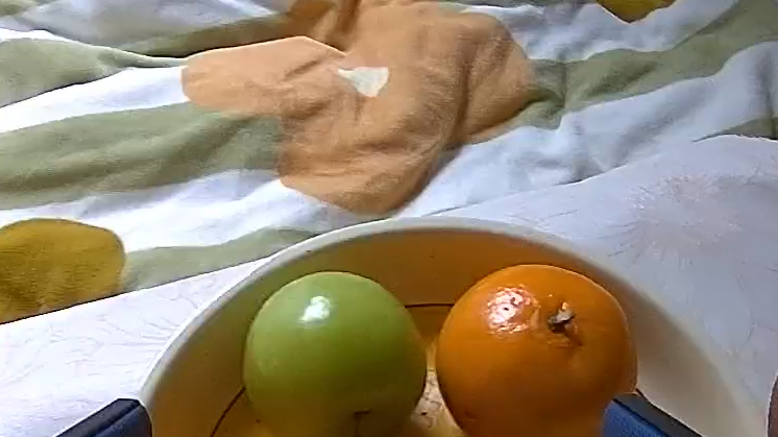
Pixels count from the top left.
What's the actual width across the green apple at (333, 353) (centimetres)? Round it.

5

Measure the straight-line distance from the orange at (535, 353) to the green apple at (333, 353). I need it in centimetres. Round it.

6

